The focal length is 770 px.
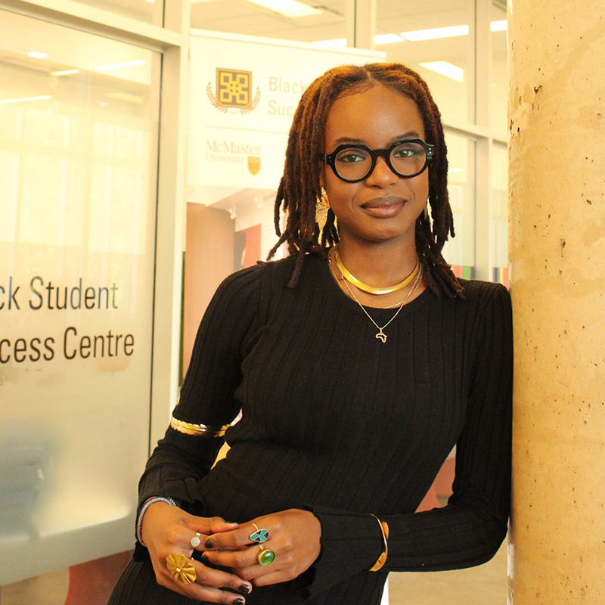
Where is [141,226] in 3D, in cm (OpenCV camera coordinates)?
(-84, -40, 403)

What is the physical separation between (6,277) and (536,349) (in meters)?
2.82

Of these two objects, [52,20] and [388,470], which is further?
[52,20]

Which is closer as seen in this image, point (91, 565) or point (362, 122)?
point (362, 122)

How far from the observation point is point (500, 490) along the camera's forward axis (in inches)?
54.5

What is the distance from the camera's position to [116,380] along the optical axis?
12.8ft

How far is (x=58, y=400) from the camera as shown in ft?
11.9

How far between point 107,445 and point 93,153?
1.45 meters

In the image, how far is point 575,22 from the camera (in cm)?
110

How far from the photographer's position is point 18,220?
11.5 feet

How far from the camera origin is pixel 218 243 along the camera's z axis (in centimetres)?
414

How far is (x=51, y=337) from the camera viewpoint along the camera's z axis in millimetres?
3600

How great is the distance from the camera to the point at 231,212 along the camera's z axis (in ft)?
13.2

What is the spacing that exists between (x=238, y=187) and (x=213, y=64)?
629mm

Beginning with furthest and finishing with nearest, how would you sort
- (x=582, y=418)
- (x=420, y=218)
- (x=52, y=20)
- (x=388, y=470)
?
(x=52, y=20), (x=420, y=218), (x=388, y=470), (x=582, y=418)

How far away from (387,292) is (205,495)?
0.54m

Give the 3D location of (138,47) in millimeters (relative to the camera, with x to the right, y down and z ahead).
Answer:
(-848, -1322, 4008)

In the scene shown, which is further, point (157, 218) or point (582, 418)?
point (157, 218)

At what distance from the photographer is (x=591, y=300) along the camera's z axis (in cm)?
107

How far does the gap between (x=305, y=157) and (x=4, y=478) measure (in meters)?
2.52

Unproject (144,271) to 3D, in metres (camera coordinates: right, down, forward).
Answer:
(-0.83, -0.16, 4.04)

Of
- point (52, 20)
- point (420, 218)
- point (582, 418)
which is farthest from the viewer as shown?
point (52, 20)

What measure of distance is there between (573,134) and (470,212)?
5665mm
